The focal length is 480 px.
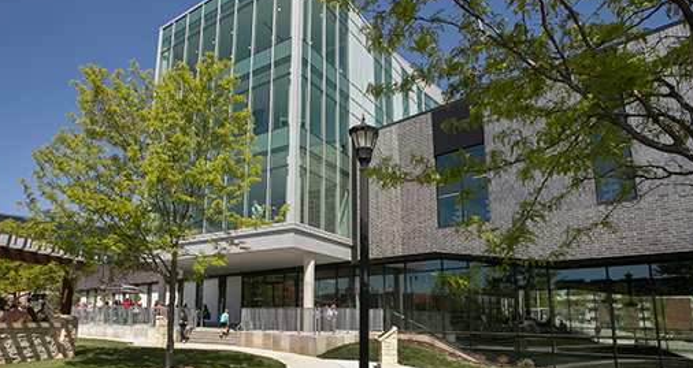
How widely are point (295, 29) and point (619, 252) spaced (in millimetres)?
16307

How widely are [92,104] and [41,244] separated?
162 inches

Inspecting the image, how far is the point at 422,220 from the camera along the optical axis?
2281 cm

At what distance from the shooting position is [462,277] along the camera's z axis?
16.6ft

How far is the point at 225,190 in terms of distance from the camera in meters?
13.3

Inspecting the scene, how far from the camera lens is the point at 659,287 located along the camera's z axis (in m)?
15.3

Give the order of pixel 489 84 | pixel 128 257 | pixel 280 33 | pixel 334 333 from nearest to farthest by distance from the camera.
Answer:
pixel 489 84 < pixel 128 257 < pixel 334 333 < pixel 280 33

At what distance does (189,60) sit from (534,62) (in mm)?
24029

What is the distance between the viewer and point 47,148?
1380cm

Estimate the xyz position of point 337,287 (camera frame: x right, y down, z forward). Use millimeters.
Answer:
(-452, 5229, 24484)

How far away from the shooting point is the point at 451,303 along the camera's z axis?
1867 centimetres

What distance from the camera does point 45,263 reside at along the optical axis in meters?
14.6

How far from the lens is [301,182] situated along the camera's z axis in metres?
21.5

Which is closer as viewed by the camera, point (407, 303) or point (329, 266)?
point (407, 303)

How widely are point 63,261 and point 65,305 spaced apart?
4.70ft

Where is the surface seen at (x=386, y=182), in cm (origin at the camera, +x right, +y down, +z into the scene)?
(55, -2, 659)

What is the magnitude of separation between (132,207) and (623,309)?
1486 cm

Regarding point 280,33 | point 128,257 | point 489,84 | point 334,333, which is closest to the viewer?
point 489,84

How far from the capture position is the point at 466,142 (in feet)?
71.3

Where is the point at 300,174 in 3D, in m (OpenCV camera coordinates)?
(-2.03, -0.43, 21.36)

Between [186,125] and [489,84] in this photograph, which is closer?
[489,84]

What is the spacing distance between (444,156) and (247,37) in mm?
11628

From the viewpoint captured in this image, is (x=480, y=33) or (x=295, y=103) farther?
(x=295, y=103)
